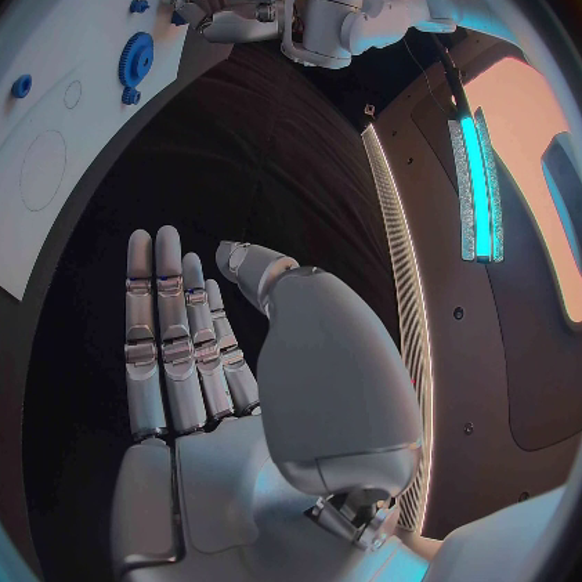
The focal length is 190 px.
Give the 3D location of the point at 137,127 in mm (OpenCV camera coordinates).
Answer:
(-257, -237, 208)

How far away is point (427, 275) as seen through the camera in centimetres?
120.5

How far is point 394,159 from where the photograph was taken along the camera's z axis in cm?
169.5

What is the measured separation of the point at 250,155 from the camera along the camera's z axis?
80.6 centimetres

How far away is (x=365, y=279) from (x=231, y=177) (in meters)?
0.847

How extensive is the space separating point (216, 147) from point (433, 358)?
1591mm

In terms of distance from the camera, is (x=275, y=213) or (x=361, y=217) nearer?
(x=275, y=213)

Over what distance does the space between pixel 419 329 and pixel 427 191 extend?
37.31 inches

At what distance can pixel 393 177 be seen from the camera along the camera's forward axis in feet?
5.496

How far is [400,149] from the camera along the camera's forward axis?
164.5cm

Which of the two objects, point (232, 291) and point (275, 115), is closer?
point (232, 291)

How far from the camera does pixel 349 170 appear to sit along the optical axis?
1.421 metres

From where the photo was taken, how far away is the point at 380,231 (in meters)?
1.421

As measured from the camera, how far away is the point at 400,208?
4.983ft

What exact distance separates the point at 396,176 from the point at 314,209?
4.346ft

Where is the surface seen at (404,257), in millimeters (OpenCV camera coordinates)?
(909, -220, 1349)

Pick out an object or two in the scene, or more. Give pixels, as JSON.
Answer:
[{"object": "dark panel", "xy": [526, 315]}, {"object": "lit cyan strip", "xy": [474, 188]}]

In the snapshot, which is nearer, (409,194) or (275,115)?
(275,115)
